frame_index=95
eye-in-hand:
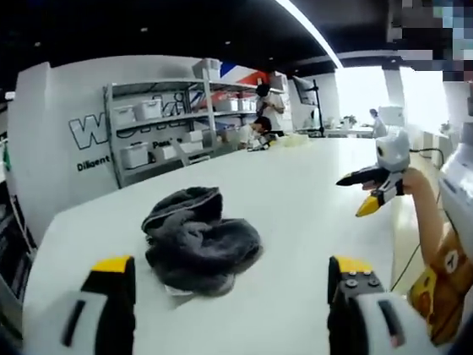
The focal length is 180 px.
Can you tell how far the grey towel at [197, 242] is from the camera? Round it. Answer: 27 cm
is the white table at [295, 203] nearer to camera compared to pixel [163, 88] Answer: yes
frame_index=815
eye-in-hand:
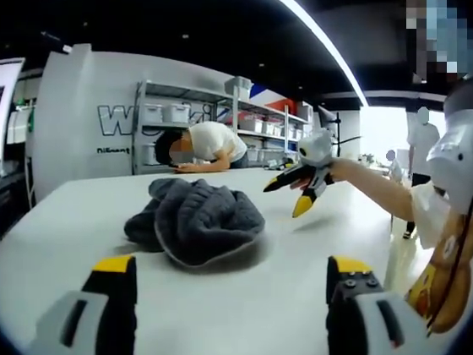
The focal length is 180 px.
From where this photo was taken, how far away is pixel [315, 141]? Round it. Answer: 35 cm
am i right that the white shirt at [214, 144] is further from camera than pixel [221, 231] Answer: yes
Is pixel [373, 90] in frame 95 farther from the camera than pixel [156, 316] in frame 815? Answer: yes
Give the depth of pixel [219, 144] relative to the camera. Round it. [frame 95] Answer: 296 cm
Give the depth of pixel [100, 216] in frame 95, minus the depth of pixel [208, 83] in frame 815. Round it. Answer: -259 cm
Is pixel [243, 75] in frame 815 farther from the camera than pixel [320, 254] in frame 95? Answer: yes
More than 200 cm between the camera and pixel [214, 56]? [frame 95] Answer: yes
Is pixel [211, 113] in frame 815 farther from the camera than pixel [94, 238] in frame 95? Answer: yes
